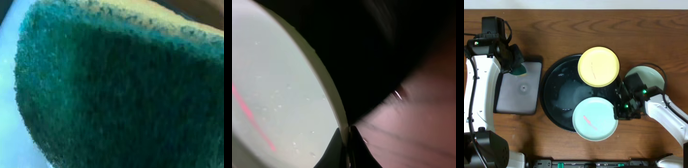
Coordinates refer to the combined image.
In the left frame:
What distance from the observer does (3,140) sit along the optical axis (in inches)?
10.52

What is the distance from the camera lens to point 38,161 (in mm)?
270

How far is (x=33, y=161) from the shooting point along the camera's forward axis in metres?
0.270

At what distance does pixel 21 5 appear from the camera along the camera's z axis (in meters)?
0.265

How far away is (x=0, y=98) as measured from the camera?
266 millimetres

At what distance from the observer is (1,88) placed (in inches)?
10.46
